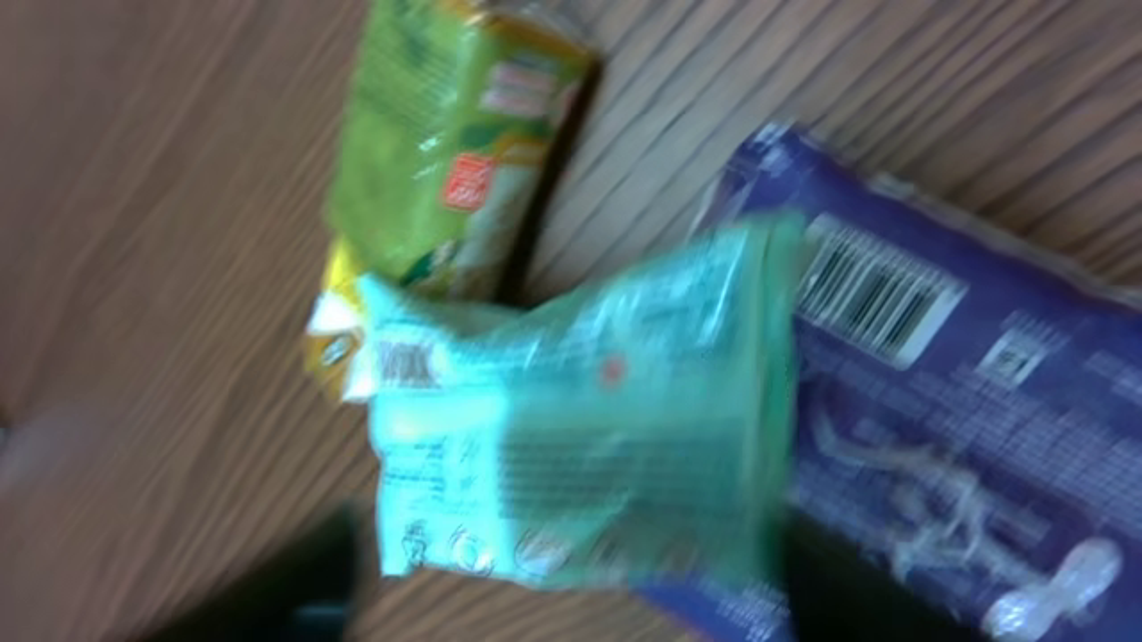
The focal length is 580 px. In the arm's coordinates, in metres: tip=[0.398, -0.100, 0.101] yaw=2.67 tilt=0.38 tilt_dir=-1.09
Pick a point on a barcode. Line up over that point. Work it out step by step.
Barcode: pixel (882, 296)
Where the gripper would land: (605, 461)
Error right in the picture ≈ 0.052 m
Error up in the picture ≈ 0.033 m
Picture right, in the arm's axes = (cos(yaw), sin(yaw)) = (cos(2.67), sin(2.67)) = (-0.891, 0.454)
Picture up, in the arm's axes = (-sin(yaw), cos(yaw)) = (-0.454, -0.891)
Move = error right × picture right + error up × picture up = 0.052 × (-0.891, 0.454) + 0.033 × (-0.454, -0.891) = (-0.061, -0.006) m
Goal = tip + move = (0.398, -0.100) + (-0.061, -0.006) = (0.337, -0.106) m
Length of the move = √((-0.061)² + (-0.006)²) = 0.061 m
Already lined up (within 0.02 m)? 0.061 ≥ 0.02, so no
